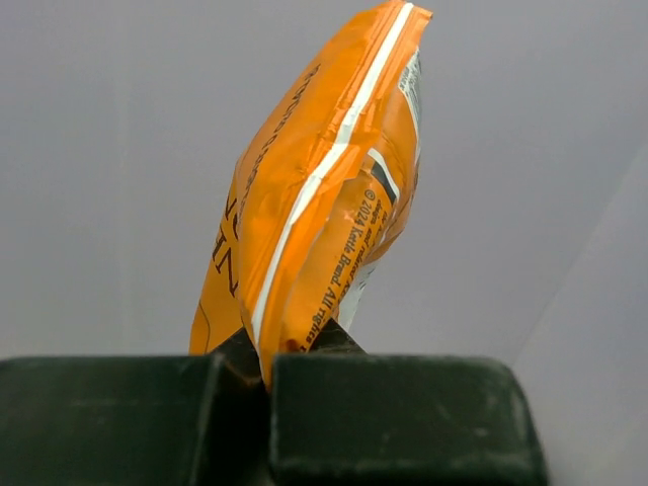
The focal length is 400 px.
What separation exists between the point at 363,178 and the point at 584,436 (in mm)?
888

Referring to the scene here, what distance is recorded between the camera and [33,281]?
55.6 centimetres

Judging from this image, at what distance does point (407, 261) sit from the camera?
691mm

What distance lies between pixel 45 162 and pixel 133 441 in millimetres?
568

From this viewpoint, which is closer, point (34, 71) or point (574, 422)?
point (34, 71)

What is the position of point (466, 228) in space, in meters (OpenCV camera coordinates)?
(0.258, -0.032, 0.682)

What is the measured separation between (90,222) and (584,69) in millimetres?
739

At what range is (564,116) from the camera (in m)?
0.614

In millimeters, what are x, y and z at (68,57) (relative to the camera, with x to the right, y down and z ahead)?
(-276, -211, 437)

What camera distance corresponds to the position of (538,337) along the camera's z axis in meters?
0.850

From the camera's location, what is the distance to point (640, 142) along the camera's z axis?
67.3cm

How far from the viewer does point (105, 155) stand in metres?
0.496

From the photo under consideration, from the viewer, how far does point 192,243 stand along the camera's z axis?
1.915 ft

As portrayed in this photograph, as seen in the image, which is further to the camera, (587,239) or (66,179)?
(587,239)

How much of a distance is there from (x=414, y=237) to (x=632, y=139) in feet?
1.331

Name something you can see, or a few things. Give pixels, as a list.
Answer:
- large orange plastic-film chip bag (324, 182)

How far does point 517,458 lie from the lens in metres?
0.029

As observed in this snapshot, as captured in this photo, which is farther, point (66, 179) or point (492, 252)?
point (492, 252)
